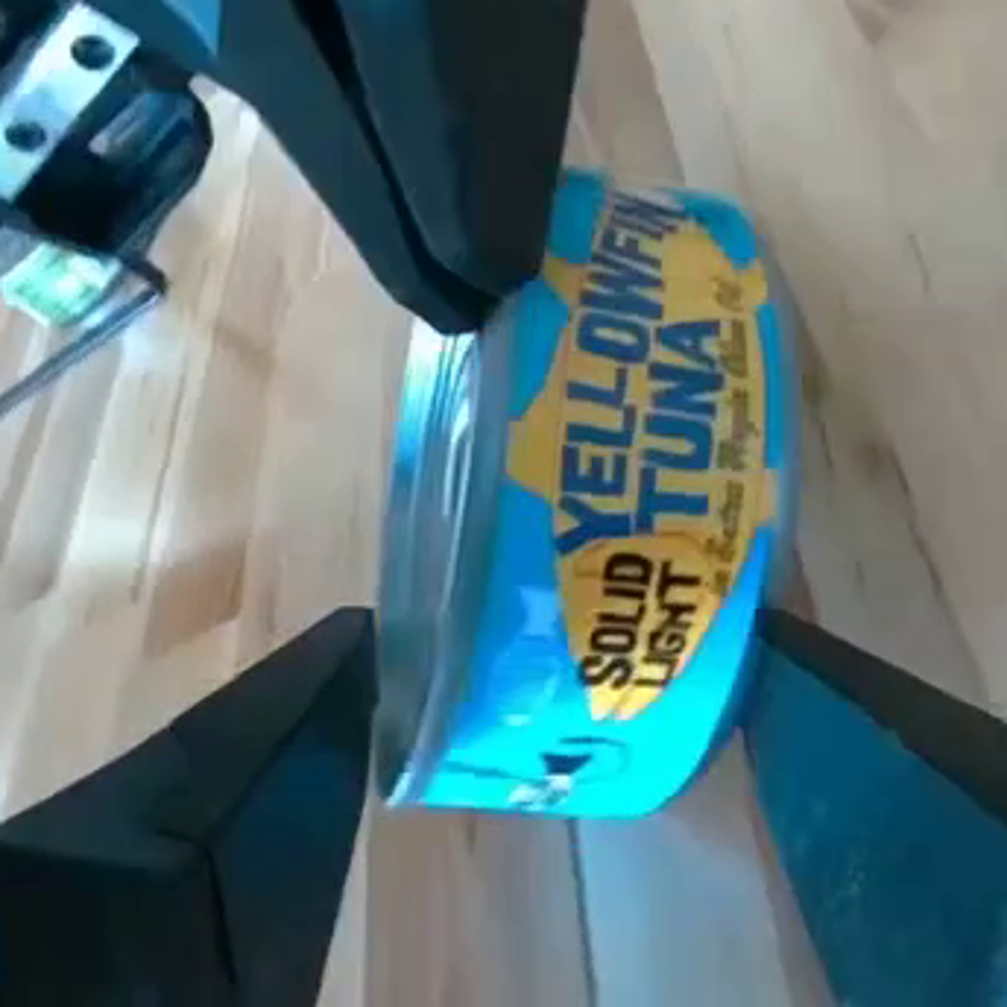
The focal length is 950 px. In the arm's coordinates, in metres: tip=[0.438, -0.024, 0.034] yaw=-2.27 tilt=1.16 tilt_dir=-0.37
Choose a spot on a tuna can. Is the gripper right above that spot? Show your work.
Tuna can: at (586, 525)
Going straight down, the gripper lands at: (568, 653)
Offset right in the image: about 0.017 m
Offset up in the image: about -0.003 m
Image right, in the arm's axes = (cos(yaw), sin(yaw)) = (cos(-2.27), sin(-2.27)) = (-0.644, -0.765)
Image up, in the arm's axes = (-sin(yaw), cos(yaw)) = (0.765, -0.644)
Move = offset right * image right + offset up * image up = 0.017 * (-0.644, -0.765) + (-0.003) * (0.765, -0.644) = (-0.013, -0.011) m
Target = tip + move = (0.438, -0.024) + (-0.013, -0.011) = (0.425, -0.035) m
Length of the move = sqrt((-0.013)^2 + (-0.011)^2) = 0.017 m
Lined up (within 0.02 m)? 0.017 < 0.02, so yes
